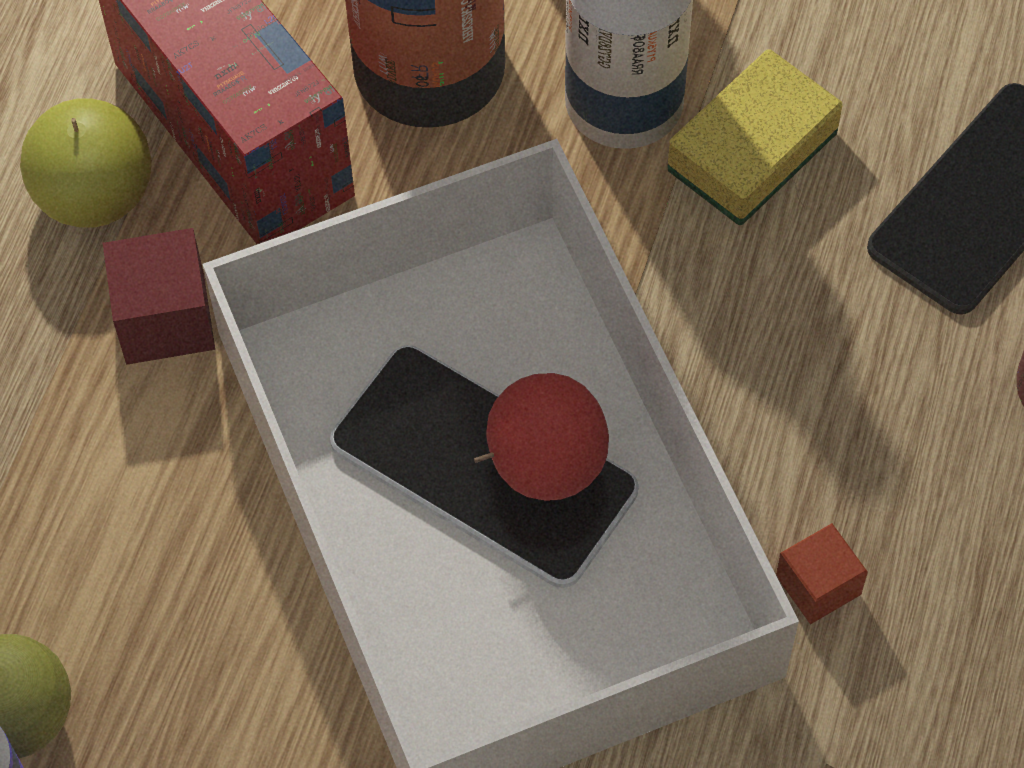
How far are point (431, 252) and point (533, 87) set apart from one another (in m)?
0.13

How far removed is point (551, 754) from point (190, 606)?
8.18 inches

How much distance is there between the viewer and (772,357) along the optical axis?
1.39 m

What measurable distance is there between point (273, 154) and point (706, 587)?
1.053 ft

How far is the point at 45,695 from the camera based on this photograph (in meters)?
1.25

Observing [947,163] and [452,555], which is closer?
[452,555]

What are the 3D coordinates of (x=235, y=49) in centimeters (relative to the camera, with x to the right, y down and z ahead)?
(-14.7, -17.8, 136.3)

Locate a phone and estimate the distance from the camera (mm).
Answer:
[963,211], 1419 mm

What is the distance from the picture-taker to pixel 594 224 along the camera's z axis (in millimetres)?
1338

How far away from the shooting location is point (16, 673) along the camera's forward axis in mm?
1246

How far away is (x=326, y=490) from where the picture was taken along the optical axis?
1.35 metres

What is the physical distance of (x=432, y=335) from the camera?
54.76 inches

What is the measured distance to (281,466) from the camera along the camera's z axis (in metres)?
1.30

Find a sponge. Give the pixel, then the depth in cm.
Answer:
(754,136), 141.4 cm

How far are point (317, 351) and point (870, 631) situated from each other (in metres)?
0.33

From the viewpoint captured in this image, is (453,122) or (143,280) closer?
(143,280)

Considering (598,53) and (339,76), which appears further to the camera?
(339,76)

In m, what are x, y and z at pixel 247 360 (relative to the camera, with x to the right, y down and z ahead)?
(-0.135, -0.012, 1.303)

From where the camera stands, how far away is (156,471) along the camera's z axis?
4.455 feet
